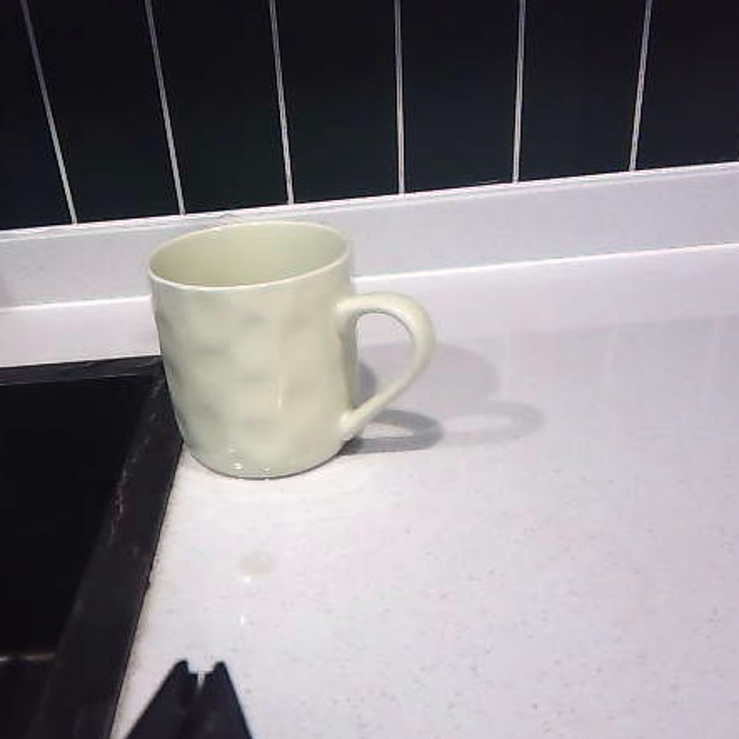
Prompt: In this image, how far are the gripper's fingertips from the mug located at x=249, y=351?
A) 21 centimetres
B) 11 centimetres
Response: A

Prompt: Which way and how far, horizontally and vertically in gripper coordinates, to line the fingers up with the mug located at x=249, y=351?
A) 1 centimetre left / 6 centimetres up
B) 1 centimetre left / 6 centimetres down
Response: B

